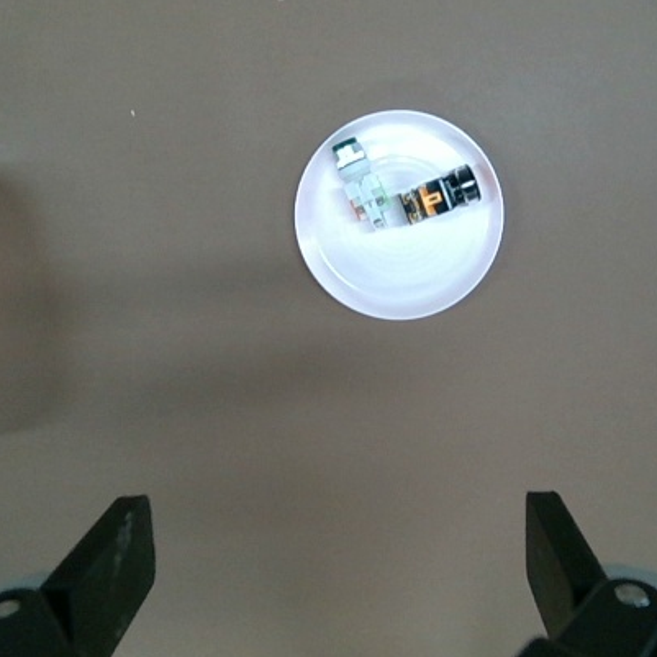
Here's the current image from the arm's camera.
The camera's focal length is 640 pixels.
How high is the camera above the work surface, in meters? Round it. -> 0.58 m
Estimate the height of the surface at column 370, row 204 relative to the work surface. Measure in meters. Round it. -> 0.04 m
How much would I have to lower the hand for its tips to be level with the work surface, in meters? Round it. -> 0.42 m
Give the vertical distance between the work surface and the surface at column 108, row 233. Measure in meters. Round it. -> 0.00 m
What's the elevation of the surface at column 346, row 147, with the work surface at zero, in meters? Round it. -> 0.03 m
